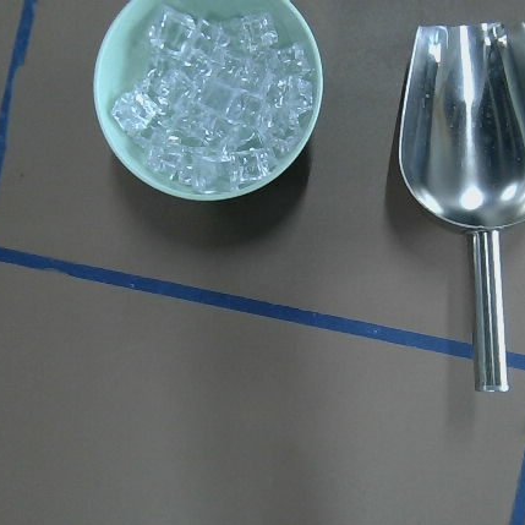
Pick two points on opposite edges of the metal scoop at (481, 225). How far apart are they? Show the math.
Actual span ≈ 23.6 cm
Edge pixels: (481, 25), (481, 389)
Span in the image = 389 − 25 = 364 px
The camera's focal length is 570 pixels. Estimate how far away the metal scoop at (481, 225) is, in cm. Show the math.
Depth = focal length × actual span ÷ span in the image = 570 × 23.6 ÷ 364 = 37.0 cm
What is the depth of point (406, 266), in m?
0.38
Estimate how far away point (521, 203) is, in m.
0.34
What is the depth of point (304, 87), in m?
0.34
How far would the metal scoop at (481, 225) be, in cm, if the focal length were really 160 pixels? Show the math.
Depth = focal length × actual span ÷ span in the image = 160 × 23.6 ÷ 364 = 10.4 cm
